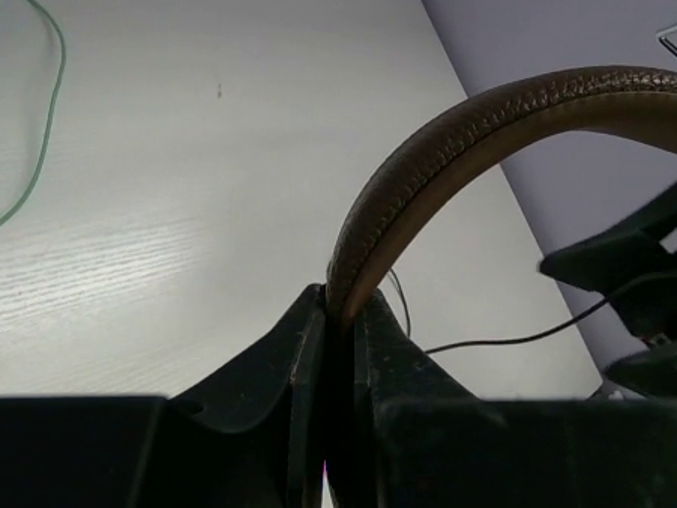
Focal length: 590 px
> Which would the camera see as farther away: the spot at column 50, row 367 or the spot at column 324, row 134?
The spot at column 324, row 134.
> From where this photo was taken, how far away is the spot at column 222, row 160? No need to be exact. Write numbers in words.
Fifty-seven centimetres.
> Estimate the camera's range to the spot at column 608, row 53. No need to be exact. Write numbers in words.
Seventy-six centimetres.
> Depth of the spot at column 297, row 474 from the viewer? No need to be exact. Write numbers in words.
Seven centimetres.
